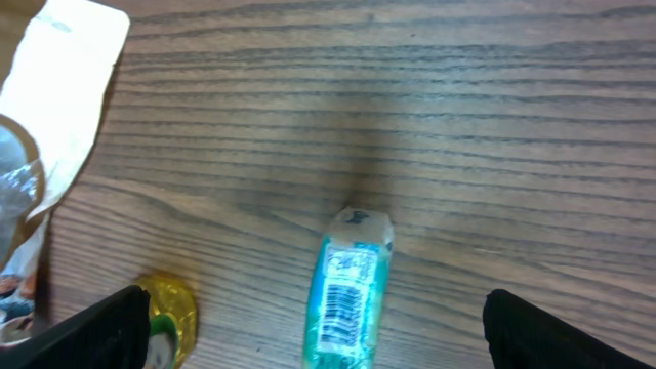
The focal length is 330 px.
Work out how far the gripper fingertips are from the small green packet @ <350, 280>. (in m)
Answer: 0.028 m from the fingertips.
